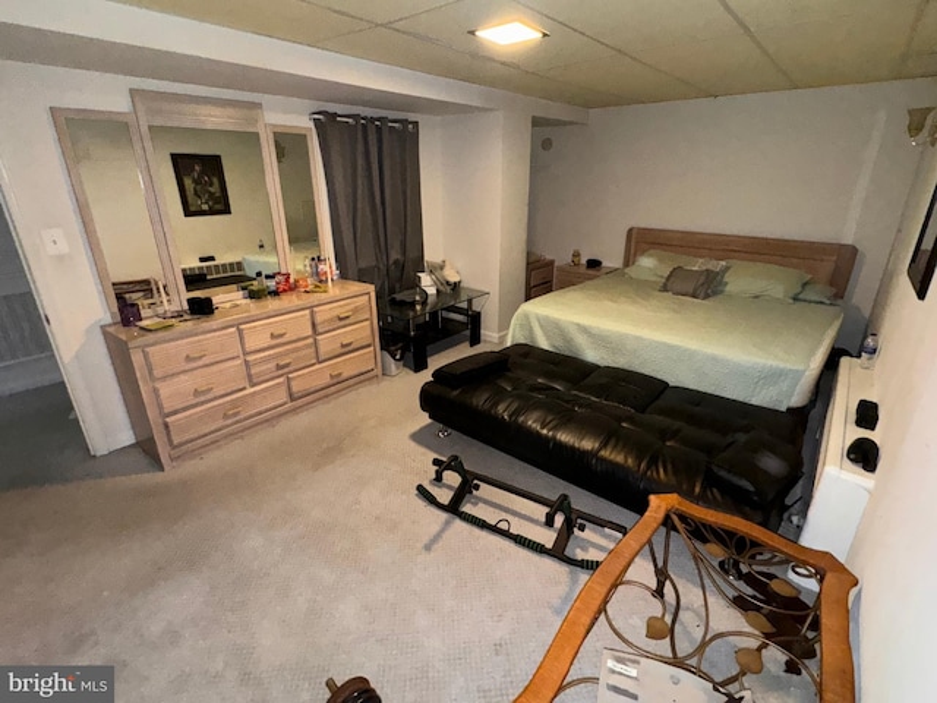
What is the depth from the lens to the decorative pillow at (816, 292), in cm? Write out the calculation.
Edges: (796, 294), (837, 300)
Real span across the line of sight ≈ 31.9 cm
Apparent span = √((837 - 796)² + (300 - 294)²) = 41 px
Focal length ≈ 440 px
Distance from the camera = focal length × real span / apparent span = 440 × 31.9 / 41 = 342.3 cm
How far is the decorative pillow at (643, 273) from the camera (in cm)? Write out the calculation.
Edges: (625, 269), (665, 277)
Real span across the line of sight ≈ 37.4 cm
Apparent span = √((665 - 625)² + (277 - 269)²) = 41 px
Distance from the camera = focal length × real span / apparent span = 440 × 37.4 / 41 = 401.4 cm
